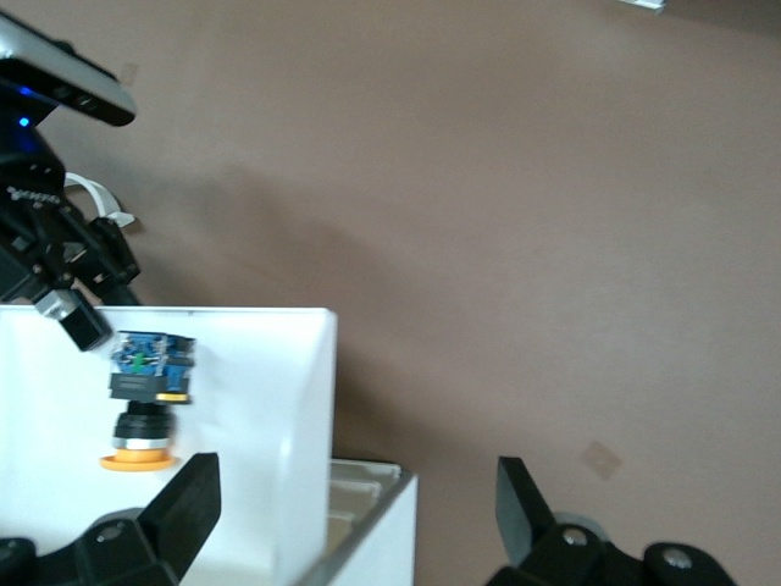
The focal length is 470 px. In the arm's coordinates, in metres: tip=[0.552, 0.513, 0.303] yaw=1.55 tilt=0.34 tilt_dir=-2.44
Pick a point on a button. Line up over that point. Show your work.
Button: at (150, 403)
Spot straight below the gripper: (453, 398)
Gap right in the image ≈ -0.151 m
Gap up in the image ≈ 0.014 m
Image right, in the arm's axes = (cos(yaw), sin(yaw)) = (cos(1.55), sin(1.55)) = (0.021, 1.000)
Image up, in the arm's axes = (-sin(yaw), cos(yaw)) = (-1.000, 0.021)
Move = gap right * image right + gap up * image up = -0.151 * (0.021, 1.000) + 0.014 * (-1.000, 0.021) = (-0.017, -0.151) m
Goal = tip + move = (0.552, 0.513) + (-0.017, -0.151) = (0.535, 0.362) m
Length of the move = sqrt((-0.017)^2 + (-0.151)^2) = 0.152 m
Lined up already (within 0.02 m)? 0.152 >= 0.02, so no
